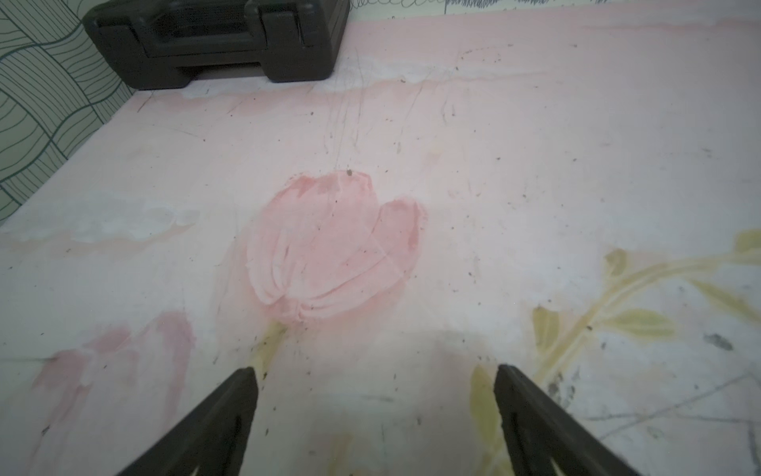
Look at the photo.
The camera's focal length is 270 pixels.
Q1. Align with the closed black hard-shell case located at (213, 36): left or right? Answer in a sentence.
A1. From the hand's current position, the closed black hard-shell case located at (213, 36) is to the left.

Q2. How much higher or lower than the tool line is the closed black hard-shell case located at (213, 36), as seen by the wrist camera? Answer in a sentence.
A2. For the arm to point straight at the closed black hard-shell case located at (213, 36), its up/down shift in the gripper's own frame is 12.8 cm up.

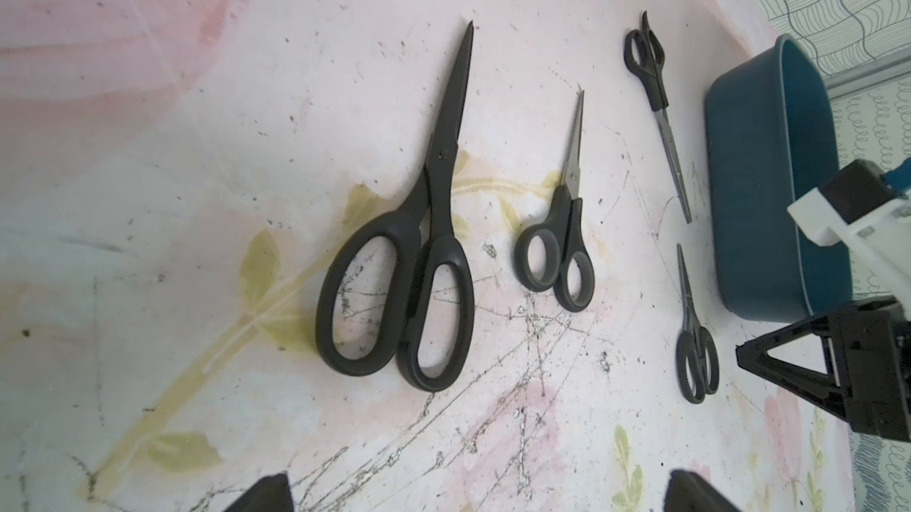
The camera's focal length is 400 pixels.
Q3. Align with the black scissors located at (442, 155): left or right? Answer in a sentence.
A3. From the hand's current position, the black scissors located at (442, 155) are to the left.

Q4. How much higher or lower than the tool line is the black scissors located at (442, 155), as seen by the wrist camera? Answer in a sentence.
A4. For the arm to point straight at the black scissors located at (442, 155), its up/down shift in the gripper's own frame is 4.8 cm up.

